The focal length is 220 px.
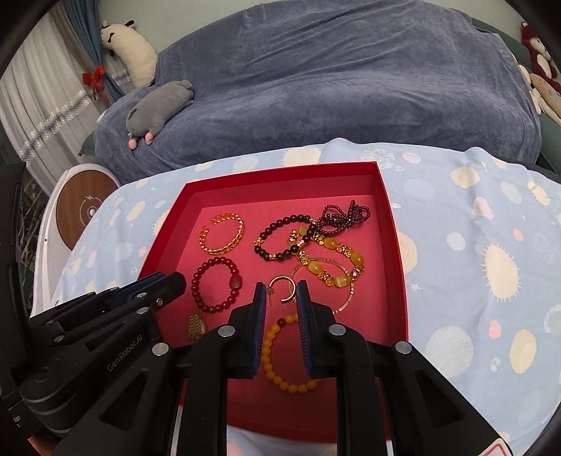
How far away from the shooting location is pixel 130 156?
0.85 m

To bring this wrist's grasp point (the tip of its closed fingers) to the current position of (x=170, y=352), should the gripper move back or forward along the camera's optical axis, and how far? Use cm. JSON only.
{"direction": "back", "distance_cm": 6.7}

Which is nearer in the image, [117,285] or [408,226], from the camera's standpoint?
[408,226]

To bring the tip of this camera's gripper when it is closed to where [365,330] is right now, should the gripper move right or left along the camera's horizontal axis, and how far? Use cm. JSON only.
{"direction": "right", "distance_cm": 6.7}

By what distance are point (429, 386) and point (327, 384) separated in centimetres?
11.3

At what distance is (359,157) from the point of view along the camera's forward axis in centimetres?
29.0

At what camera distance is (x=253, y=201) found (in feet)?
0.91

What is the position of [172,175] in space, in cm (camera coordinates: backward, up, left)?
(-41.1, 12.9, 23.4)

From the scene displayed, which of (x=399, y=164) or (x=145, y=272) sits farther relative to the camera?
(x=399, y=164)

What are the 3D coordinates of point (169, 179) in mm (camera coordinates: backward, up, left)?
(-406, 121, 238)

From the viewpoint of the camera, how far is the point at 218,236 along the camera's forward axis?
259mm

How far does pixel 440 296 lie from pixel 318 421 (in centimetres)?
14.7

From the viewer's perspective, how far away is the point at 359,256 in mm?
190

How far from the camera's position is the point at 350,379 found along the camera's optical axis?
5.2 centimetres

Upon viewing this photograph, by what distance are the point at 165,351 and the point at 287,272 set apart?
15.4 cm

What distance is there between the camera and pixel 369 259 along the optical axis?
0.19 m

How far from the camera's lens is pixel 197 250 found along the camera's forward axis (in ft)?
0.84

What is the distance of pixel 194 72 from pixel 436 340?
1518mm

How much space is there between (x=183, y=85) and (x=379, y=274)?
1316 mm

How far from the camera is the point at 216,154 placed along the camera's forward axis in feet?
2.58

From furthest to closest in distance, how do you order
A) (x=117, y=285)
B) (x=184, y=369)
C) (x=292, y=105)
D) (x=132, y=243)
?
(x=292, y=105), (x=132, y=243), (x=117, y=285), (x=184, y=369)

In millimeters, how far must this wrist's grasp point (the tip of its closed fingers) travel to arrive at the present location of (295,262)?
85

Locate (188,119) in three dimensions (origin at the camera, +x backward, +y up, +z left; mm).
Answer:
(-797, 516, 412)

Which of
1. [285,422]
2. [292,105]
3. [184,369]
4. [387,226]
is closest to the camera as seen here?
[184,369]

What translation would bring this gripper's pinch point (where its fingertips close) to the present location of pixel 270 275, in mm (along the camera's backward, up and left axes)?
(-82, -2, 12)

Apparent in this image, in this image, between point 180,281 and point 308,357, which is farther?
point 180,281

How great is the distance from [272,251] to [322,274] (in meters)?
0.06
